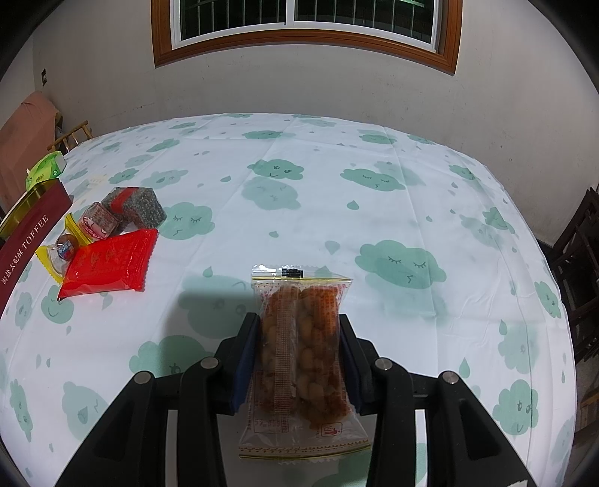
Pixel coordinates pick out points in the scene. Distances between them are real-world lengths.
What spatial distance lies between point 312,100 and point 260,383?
3.695 feet

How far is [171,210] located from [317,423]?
0.21m

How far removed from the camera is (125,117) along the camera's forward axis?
1031mm

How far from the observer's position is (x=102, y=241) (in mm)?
151

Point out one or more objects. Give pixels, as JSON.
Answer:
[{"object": "maroon toffee lid", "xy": [26, 240]}, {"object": "clear peanut-snack packet", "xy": [303, 337]}]

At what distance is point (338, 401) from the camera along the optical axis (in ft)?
0.27

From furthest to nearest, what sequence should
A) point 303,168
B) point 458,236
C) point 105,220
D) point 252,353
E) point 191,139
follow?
point 191,139 > point 303,168 > point 458,236 > point 105,220 > point 252,353

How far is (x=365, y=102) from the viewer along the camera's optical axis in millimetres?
833

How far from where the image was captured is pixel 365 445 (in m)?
0.07

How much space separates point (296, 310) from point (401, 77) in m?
1.11

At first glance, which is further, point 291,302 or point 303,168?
point 303,168

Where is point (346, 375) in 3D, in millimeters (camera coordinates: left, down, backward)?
(-21, 47, -82)

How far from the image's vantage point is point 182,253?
16.3 centimetres

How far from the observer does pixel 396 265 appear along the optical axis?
0.521ft

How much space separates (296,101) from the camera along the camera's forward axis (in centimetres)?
89.9

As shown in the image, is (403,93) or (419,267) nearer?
(419,267)

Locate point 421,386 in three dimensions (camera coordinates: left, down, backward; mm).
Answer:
(-46, 46, -66)

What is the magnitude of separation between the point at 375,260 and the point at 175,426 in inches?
6.69
